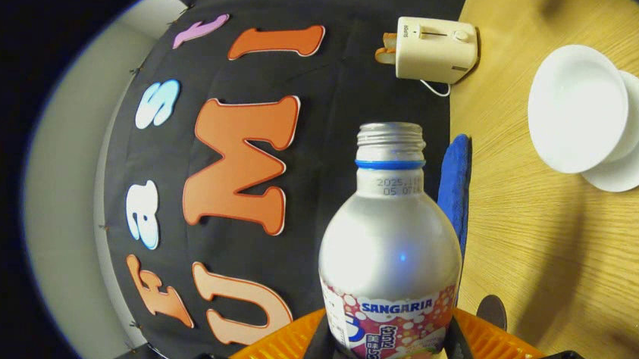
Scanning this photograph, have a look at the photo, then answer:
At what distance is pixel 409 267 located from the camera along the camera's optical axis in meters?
0.076

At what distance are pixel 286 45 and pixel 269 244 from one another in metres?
0.596

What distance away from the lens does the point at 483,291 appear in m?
0.227

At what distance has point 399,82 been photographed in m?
0.546

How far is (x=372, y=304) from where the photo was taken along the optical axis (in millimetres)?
77

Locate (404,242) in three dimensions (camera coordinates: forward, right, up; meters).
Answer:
(0.080, 0.030, -0.026)

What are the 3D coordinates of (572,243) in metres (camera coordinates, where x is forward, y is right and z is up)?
(0.098, 0.183, -0.047)

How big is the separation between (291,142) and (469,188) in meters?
0.398

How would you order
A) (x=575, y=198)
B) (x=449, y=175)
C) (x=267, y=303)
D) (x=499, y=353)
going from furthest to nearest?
1. (x=267, y=303)
2. (x=449, y=175)
3. (x=575, y=198)
4. (x=499, y=353)

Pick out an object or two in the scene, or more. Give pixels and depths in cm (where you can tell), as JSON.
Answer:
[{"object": "wooden counter", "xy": [580, 253], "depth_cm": 8.7}, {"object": "silver water bottle", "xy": [389, 253]}]

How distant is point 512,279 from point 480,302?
0.283 ft

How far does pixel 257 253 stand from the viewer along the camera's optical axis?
536 mm

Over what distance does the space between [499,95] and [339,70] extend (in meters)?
0.421

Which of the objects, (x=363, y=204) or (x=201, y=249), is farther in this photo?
(x=201, y=249)

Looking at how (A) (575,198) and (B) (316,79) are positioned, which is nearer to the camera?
(A) (575,198)

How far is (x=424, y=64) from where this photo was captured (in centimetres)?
39.5

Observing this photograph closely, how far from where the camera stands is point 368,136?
95mm

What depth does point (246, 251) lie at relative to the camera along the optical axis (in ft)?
1.780
